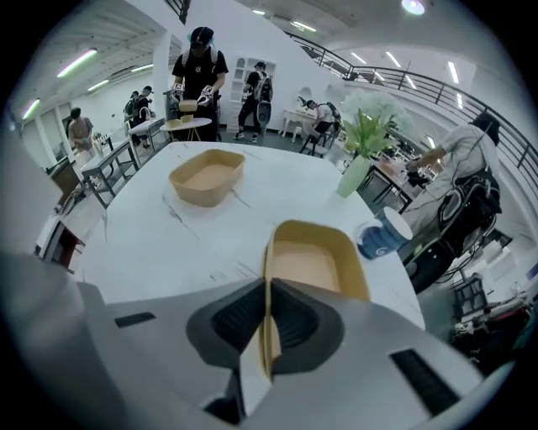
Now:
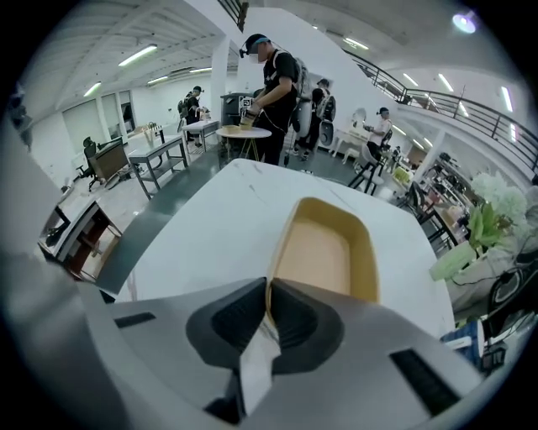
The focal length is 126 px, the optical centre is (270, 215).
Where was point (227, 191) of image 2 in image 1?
[162, 161]
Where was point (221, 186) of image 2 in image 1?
[159, 160]
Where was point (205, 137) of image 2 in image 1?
[152, 136]
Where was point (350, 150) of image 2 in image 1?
[297, 128]
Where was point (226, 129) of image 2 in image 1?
[169, 124]
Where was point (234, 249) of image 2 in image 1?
[163, 185]
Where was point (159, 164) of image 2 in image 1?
[111, 172]
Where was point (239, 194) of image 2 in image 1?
[170, 161]
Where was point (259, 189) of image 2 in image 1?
[184, 156]
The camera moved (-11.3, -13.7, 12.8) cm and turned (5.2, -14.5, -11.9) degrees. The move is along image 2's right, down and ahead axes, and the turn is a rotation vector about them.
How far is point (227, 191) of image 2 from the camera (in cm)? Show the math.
Match in image 1: (162, 161)
Lens distortion: too large to triangulate
Estimated depth ≈ 25.5 cm
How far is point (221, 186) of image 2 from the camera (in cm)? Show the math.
Match in image 1: (159, 160)
Lens distortion: too large to triangulate
Estimated depth ≈ 26.5 cm
